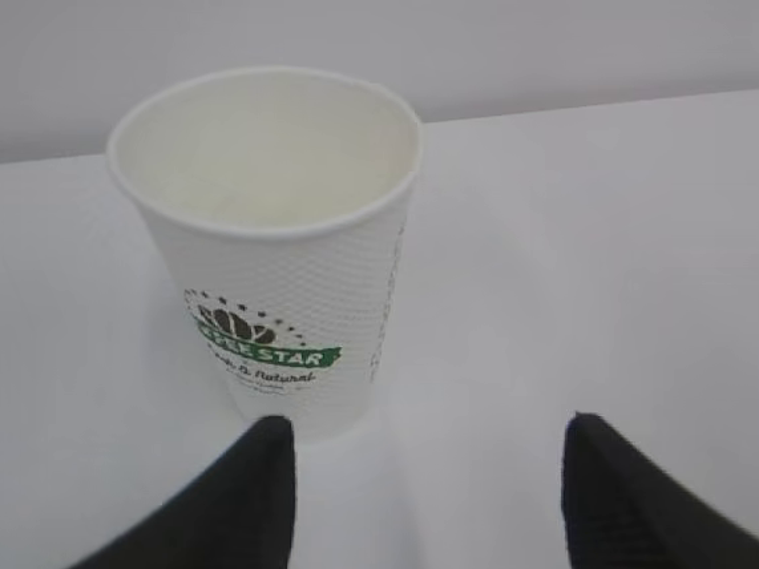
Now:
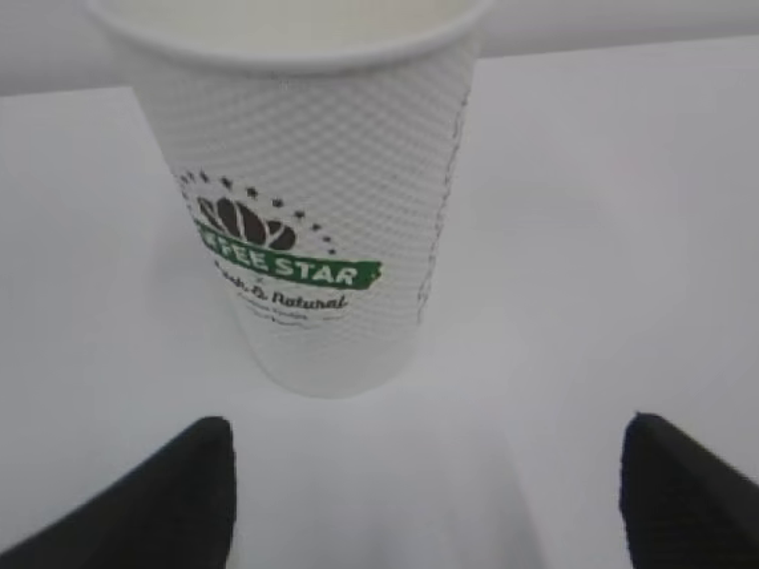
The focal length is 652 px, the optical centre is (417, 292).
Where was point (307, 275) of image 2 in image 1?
[283, 360]
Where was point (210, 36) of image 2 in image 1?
[200, 167]
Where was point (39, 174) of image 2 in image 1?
[33, 246]
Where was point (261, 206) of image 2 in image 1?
[249, 316]
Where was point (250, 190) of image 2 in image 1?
[241, 306]
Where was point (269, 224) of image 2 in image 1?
[255, 327]
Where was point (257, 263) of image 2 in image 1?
[244, 351]
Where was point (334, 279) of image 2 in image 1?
[304, 362]
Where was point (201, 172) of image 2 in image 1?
[202, 291]
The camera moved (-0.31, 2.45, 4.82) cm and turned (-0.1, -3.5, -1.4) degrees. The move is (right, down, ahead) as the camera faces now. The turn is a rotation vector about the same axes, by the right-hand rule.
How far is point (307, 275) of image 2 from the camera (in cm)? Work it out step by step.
In image 1: (283, 360)
Lens distortion: small
With the camera's turn undone = (283, 360) rotated by (0.1, 3.5, 1.4) degrees = (322, 355)
Shift in y = 355 - 275 = 80 px
Pixels from centre = 355 - 292 = 63 px
Depth = (focal length * move down - pixels from centre * move ahead) / shift = (652 * 2.45 - 63 * 4.82) / 80 = (1597.4 - 303.66) / 80 = 1293.74 / 80 = 16.2 cm
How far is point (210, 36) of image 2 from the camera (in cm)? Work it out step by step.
In image 1: (200, 167)
Lens distortion: small
With the camera's turn undone = (200, 167) rotated by (0.1, 3.5, 1.4) degrees = (246, 163)
Shift in y = 163 - 36 = 127 px
Pixels from centre = 163 - 292 = -129 px
Depth = (focal length * move down - pixels from centre * move ahead) / shift = (652 * 2.45 - (-129) * 4.82) / 127 = (1597.4 - (-621.78)) / 127 = 2219.18 / 127 = 17.5 cm
